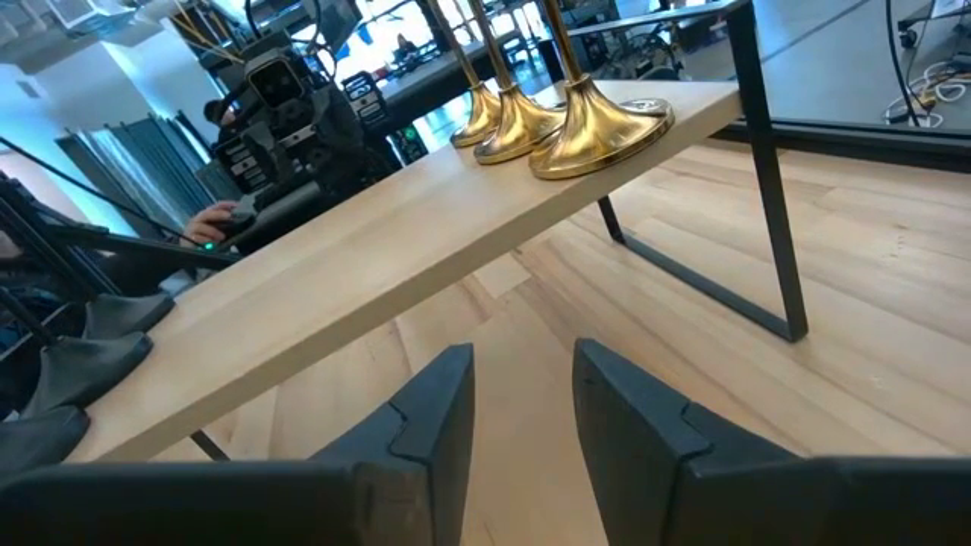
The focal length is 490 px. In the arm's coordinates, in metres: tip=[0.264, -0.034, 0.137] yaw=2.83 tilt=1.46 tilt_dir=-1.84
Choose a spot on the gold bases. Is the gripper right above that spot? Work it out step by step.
Gold bases: at (600, 129)
Spot straight below the gripper: below the image
Error right in the image ≈ 0.046 m
Error up in the image ≈ 0.122 m
Image right, in the arm's axes = (cos(yaw), sin(yaw)) = (cos(2.83), sin(2.83)) = (-0.952, 0.307)
Image up, in the arm's axes = (-sin(yaw), cos(yaw)) = (-0.307, -0.952)
Move = error right × image right + error up × image up = 0.046 × (-0.952, 0.307) + 0.122 × (-0.307, -0.952) = (-0.081, -0.102) m
Target = tip + move = (0.264, -0.034) + (-0.081, -0.102) = (0.183, -0.136) m
Length of the move = √((-0.081)² + (-0.102)²) = 0.130 m
Lined up (within 0.02 m)? 0.130 ≥ 0.02, so no
